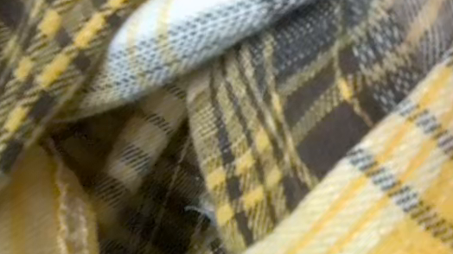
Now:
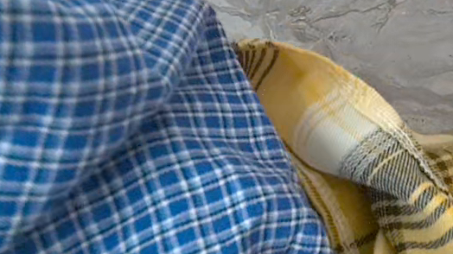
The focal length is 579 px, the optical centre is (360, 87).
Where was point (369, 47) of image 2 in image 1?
out of view
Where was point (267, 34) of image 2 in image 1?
out of view
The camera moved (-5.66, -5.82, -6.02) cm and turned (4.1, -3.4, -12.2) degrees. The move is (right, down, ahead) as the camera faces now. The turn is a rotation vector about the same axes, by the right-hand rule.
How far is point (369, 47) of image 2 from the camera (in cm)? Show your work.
Match in image 1: out of view, so can't triangulate
Depth: about 54.4 cm
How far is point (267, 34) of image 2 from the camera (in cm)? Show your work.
Match in image 1: out of view, so can't triangulate
Depth: about 58.1 cm
